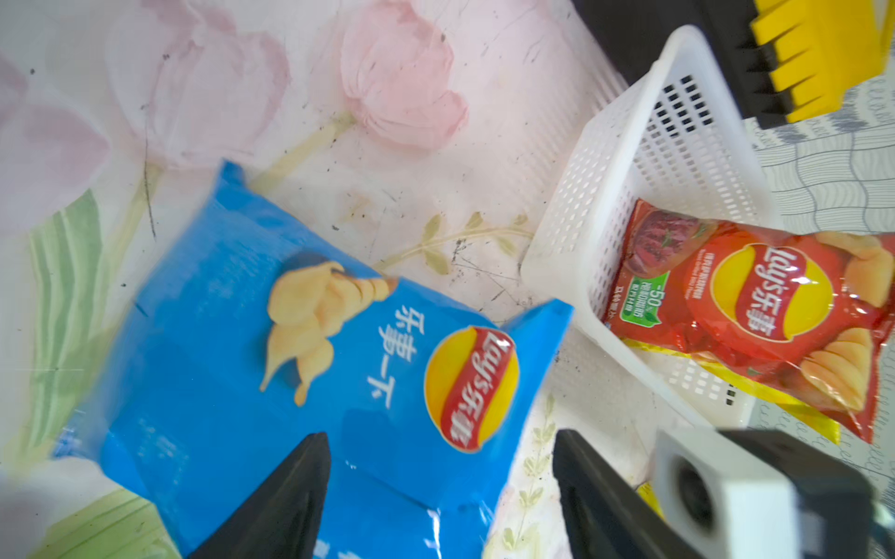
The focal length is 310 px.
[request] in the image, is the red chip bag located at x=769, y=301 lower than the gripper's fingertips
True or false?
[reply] false
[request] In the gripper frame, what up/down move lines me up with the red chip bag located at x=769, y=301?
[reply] down 2.1 in
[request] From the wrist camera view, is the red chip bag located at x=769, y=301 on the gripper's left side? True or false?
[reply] false
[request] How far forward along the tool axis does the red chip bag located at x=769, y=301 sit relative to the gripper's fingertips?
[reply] ~6.6 in
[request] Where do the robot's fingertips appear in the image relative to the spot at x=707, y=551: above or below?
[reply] above
